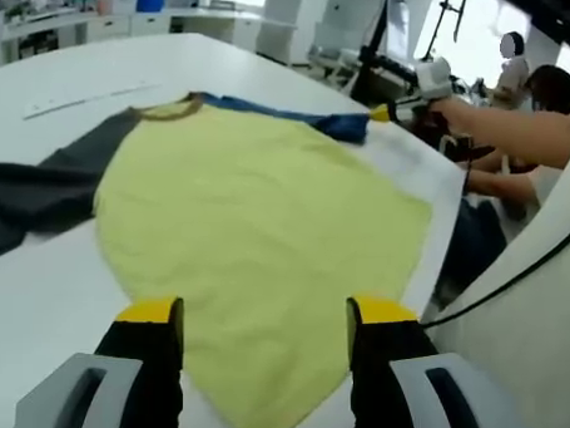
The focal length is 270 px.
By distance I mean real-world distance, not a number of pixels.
pixel (107, 123) ↔ pixel (247, 364) distance: 34.5 cm.
pixel (259, 296) observed depth: 20.1 cm.
pixel (87, 251) observed depth: 17.6 cm.
more distant of pixel (70, 152) / pixel (107, 123): Pixel (107, 123).
more remote of pixel (333, 122) and pixel (247, 364): Pixel (333, 122).
depth at pixel (350, 39): 367.6 cm.
